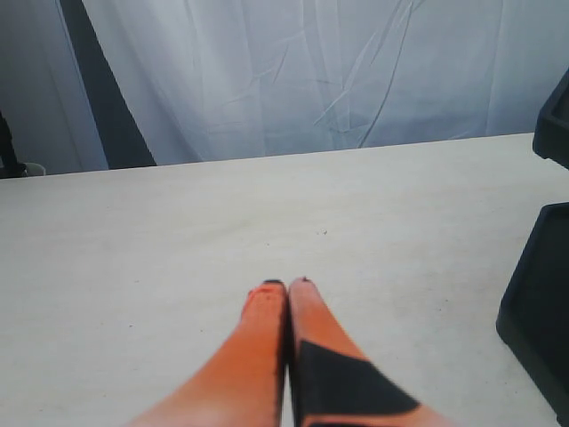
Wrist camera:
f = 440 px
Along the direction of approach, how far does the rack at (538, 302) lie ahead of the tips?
191 mm
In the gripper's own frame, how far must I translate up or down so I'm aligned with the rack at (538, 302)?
down: 128 mm
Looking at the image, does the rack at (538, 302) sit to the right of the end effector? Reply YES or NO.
YES
